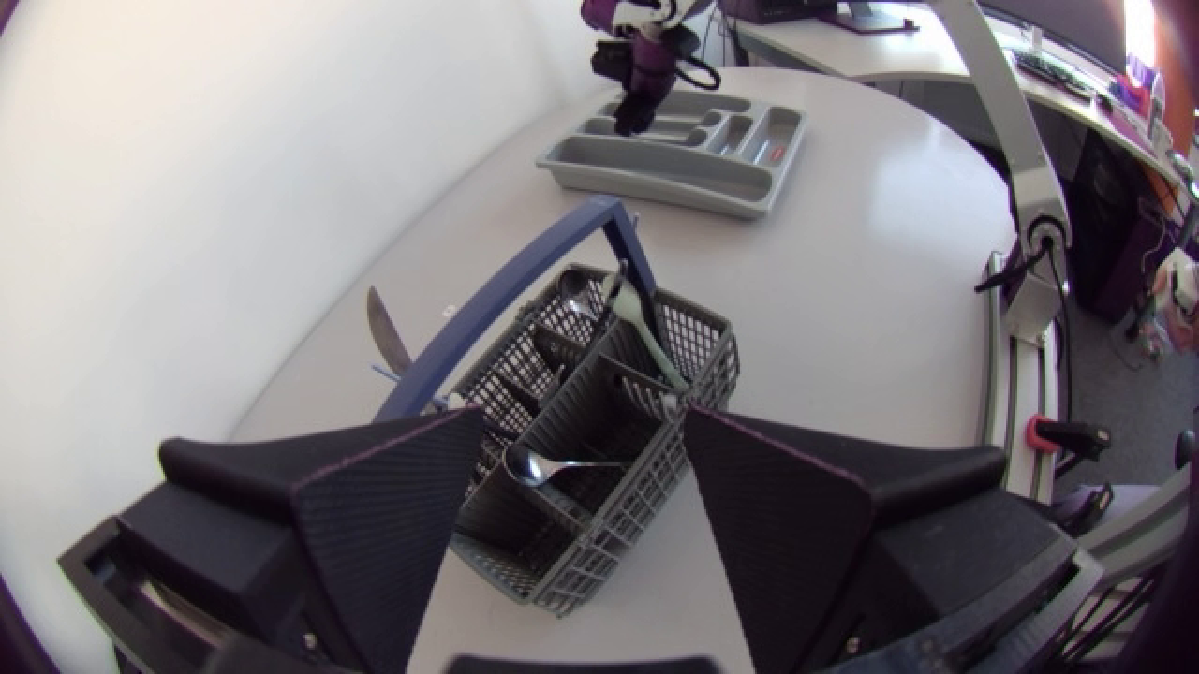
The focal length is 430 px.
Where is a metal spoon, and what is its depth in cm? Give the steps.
Location: (572, 281)
Endpoints: (567, 270), (581, 315)
Size in pixels = sqrt((581 - 567)^2 + (315 - 270)^2) = 47 px
Physical size ≈ 3.9 cm
Distance = focal length * physical size / size in pixels = 430 * 3.9 / 47 = 35.7 cm
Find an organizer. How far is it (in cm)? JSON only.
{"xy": [709, 160], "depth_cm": 54.1}
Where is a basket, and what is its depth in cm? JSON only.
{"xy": [544, 540], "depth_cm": 31.3}
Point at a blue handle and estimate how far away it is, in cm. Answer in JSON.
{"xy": [602, 214], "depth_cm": 23.3}
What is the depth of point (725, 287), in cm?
43.9
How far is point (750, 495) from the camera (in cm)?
7.0
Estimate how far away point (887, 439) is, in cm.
27.9
